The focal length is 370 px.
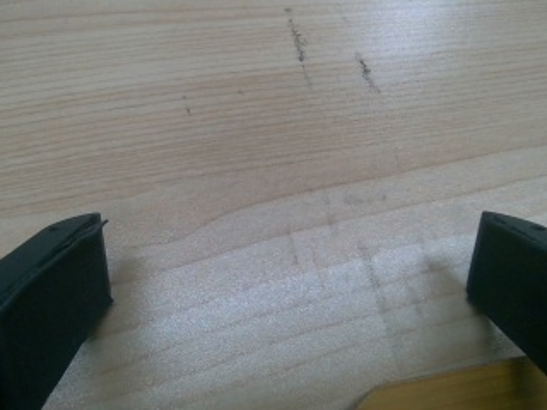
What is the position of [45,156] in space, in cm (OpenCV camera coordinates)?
(-7.1, -1.5, 11.0)

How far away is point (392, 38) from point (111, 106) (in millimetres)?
105

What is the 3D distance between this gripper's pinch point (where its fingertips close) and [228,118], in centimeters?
3.9

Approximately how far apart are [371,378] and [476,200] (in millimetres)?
60

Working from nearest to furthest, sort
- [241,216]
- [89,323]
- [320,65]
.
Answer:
[89,323] → [241,216] → [320,65]

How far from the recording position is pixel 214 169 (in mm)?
112

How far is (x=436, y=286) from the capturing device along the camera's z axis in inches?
3.92

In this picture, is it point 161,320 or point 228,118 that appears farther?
point 228,118

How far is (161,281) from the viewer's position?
0.314ft

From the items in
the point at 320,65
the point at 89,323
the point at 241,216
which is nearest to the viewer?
the point at 89,323

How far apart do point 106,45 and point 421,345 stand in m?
0.14

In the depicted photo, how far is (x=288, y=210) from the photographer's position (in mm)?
107

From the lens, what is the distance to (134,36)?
135mm

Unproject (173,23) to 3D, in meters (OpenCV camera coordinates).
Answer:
(-0.039, -0.070, 0.139)

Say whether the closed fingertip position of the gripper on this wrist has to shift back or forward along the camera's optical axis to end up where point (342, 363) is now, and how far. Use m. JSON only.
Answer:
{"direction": "back", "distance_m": 0.023}

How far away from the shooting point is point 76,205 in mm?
104

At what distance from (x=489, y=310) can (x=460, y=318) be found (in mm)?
11

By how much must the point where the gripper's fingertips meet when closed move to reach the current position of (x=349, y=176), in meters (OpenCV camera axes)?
(0.020, -0.015, 0.000)

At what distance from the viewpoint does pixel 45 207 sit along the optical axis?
10.3 centimetres

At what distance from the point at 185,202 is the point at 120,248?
0.02 m

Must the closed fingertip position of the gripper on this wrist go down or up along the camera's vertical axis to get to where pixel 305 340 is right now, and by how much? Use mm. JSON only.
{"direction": "down", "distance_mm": 27}

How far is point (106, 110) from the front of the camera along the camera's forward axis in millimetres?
120

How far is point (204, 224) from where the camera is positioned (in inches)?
4.08

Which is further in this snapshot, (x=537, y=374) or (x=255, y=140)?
(x=255, y=140)

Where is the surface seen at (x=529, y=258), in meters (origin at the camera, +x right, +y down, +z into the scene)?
(0.048, 0.010, 0.073)

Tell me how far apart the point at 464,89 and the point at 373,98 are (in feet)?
0.10

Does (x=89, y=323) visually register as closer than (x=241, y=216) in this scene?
Yes
